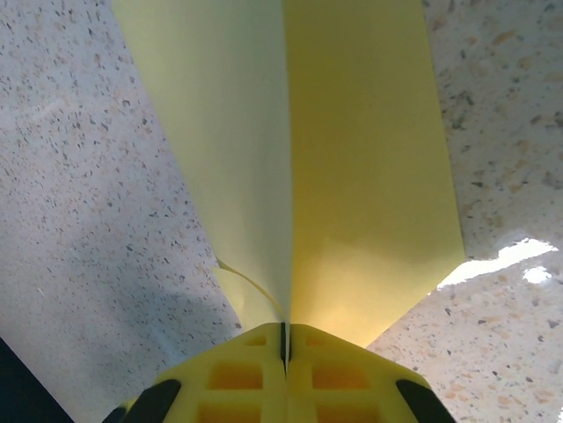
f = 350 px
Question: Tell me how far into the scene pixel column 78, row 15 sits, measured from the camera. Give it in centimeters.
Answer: 12.7 cm

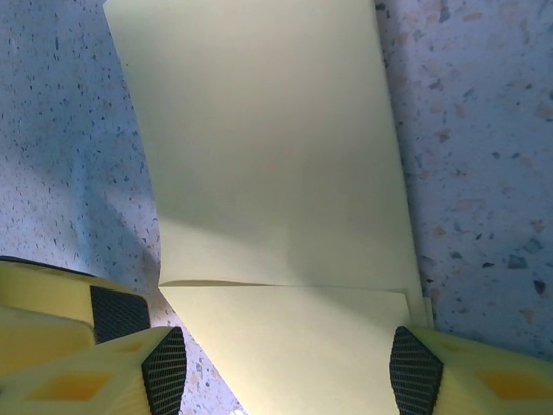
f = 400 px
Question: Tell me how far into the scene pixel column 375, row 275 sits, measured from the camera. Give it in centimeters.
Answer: 9.6 cm

